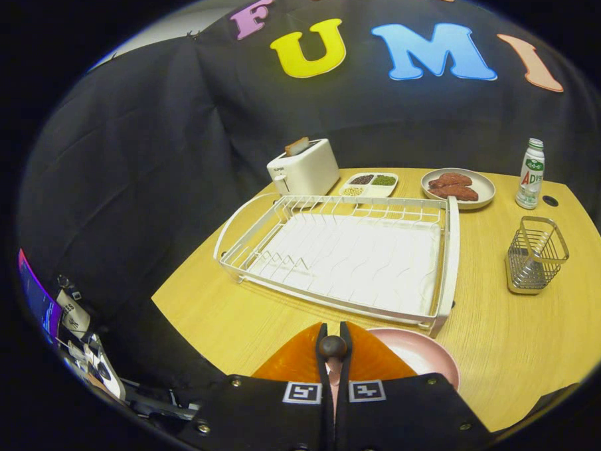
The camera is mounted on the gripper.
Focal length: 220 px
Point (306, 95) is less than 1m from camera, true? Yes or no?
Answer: Yes.
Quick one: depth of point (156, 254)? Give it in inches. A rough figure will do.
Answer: About 33in.
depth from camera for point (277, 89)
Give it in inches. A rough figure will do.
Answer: About 27in.
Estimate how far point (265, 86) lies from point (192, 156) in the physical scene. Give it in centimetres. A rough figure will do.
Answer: About 47cm.
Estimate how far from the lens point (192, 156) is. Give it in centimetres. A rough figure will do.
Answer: About 88cm.
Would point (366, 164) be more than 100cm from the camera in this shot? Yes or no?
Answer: No.
